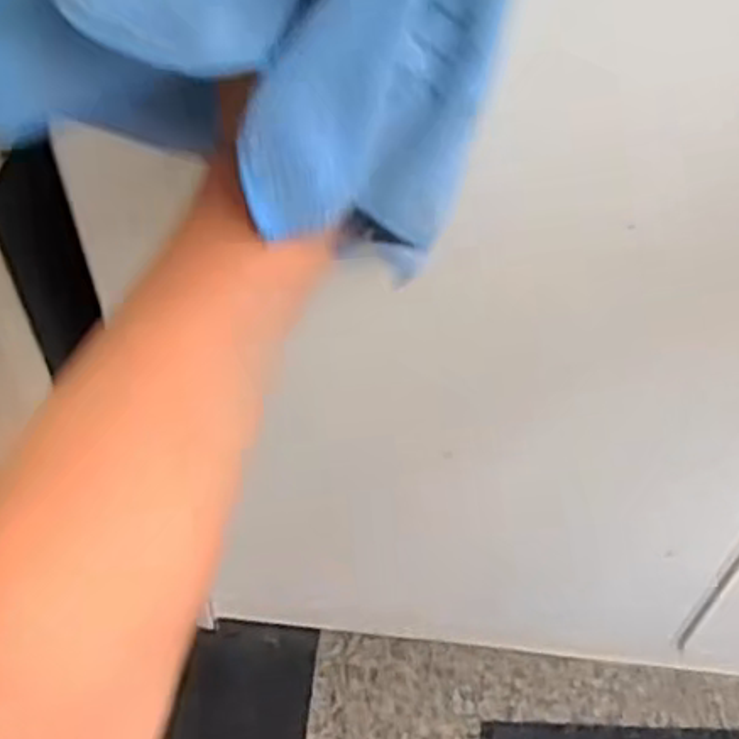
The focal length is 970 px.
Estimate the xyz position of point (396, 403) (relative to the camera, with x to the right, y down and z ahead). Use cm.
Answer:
(2.4, 2.7, 87.3)

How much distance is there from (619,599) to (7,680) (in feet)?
2.187

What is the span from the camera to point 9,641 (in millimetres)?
255

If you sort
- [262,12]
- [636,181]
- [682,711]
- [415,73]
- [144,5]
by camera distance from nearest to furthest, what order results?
1. [144,5]
2. [262,12]
3. [415,73]
4. [636,181]
5. [682,711]

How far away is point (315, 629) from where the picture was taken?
0.879m

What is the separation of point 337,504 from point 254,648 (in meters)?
0.139

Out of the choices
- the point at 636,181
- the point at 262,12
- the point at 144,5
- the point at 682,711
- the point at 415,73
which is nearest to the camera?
the point at 144,5

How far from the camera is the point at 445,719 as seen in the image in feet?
2.759

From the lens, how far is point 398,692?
2.797 feet

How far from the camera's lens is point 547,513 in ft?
2.811

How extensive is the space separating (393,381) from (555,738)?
0.317m

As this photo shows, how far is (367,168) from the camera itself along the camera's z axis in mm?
306

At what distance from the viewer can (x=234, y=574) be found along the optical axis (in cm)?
87.4

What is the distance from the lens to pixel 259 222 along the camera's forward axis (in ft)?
0.993

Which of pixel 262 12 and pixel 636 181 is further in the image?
pixel 636 181

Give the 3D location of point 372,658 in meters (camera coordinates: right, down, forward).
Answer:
(0.002, 0.245, 0.869)

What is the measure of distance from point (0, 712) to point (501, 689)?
0.663 m

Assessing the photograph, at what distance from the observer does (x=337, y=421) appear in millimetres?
877

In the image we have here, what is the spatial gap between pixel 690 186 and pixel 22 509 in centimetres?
58.7

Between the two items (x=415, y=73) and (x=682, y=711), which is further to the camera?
(x=682, y=711)

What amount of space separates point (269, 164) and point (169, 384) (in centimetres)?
7.4

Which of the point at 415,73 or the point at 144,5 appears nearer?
the point at 144,5

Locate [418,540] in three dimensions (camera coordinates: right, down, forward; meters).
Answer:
(0.043, 0.148, 0.885)
